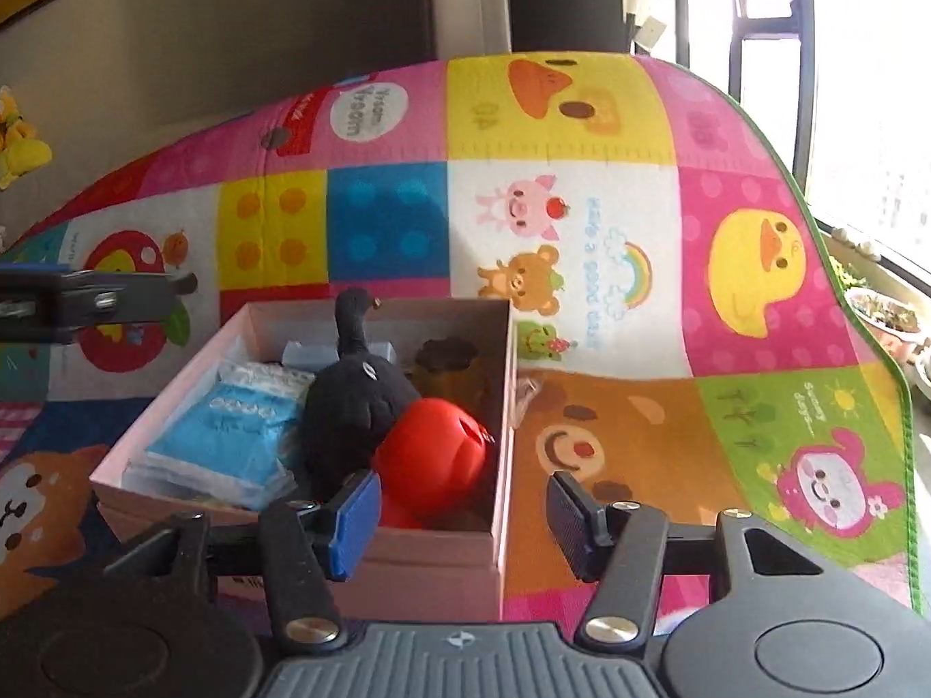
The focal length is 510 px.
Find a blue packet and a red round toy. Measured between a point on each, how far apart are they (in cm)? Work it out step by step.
Blue packet: at (237, 426), depth: about 24.7 cm
Red round toy: at (434, 446), depth: about 20.7 cm
Gap across the image: about 10.7 cm
Depth gap = 24.7 - 20.7 = 4.0 cm
Total distance = sqrt(gap across the image^2 + depth gap^2) = sqrt(10.7^2 + 4.0^2) = 11.4 cm
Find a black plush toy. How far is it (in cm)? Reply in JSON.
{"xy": [352, 405], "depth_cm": 24.6}
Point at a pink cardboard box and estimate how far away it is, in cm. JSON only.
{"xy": [434, 571], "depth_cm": 18.2}
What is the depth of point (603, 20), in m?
0.79
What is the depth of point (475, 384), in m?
0.31
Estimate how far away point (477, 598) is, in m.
0.19
